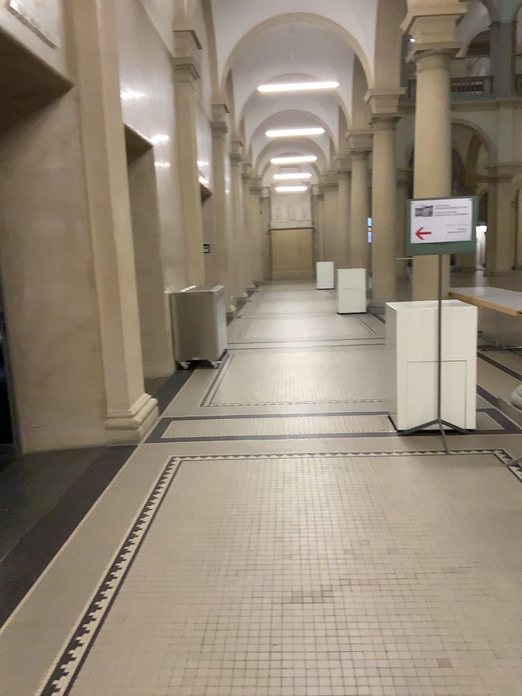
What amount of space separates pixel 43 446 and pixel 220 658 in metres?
2.88

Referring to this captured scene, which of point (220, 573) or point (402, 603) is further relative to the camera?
point (220, 573)

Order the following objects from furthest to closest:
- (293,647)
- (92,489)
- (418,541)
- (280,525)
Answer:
(92,489) → (280,525) → (418,541) → (293,647)

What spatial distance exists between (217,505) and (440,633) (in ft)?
5.04

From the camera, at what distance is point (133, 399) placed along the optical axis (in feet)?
16.2

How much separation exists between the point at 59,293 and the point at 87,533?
200cm

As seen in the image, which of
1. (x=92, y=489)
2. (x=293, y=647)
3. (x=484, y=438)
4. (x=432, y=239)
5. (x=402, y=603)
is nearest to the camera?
(x=293, y=647)

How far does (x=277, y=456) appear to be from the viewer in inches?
166

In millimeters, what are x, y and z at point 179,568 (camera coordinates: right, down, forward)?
(-395, 1062, 2771)

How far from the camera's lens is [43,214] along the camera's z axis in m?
4.32

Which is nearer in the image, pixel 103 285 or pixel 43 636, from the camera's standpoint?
pixel 43 636

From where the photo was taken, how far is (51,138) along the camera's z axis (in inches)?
168

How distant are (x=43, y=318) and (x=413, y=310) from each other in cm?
284

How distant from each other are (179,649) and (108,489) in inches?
65.5

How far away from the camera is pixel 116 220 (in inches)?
177

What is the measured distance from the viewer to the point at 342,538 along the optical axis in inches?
117

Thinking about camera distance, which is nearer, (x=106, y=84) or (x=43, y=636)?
(x=43, y=636)

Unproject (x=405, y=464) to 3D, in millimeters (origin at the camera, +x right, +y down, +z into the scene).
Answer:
(974, 811, 3951)

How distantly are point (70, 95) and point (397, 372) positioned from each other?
323cm

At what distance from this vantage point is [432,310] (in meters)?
4.46

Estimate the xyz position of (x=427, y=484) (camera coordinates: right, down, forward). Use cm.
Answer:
(103, 86, 361)

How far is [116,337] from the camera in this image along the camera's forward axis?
4.67m

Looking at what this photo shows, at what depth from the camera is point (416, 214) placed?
4219 mm
